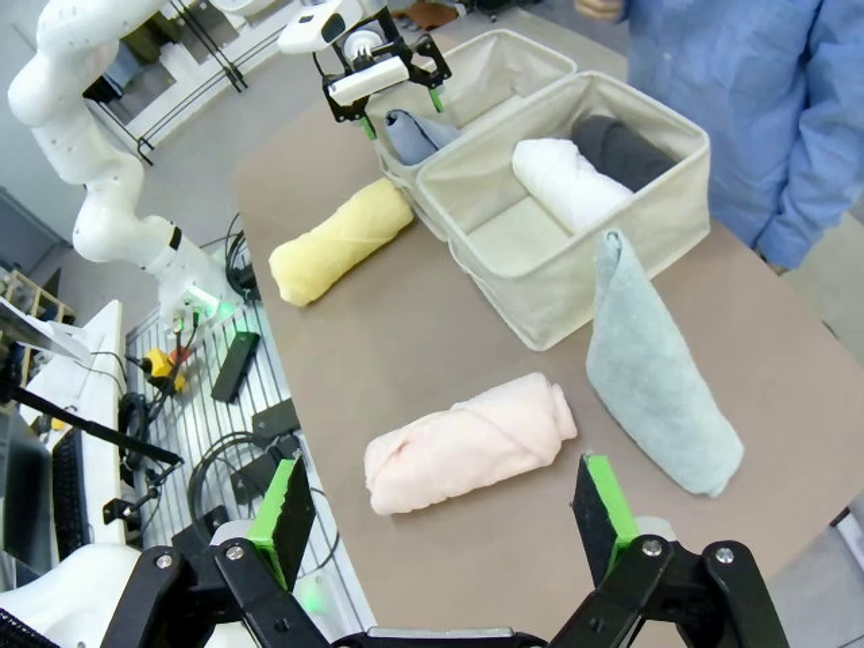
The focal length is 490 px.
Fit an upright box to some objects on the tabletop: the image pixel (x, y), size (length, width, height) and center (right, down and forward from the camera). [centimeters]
1. light blue rolled towel: [640, 365]; [18.2, 7.2, 20.0]; [19.7, 5.6, 37.6] cm
2. pink rolled towel: [520, 425]; [21.1, 8.2, 7.9]; [3.9, 12.9, 48.1] cm

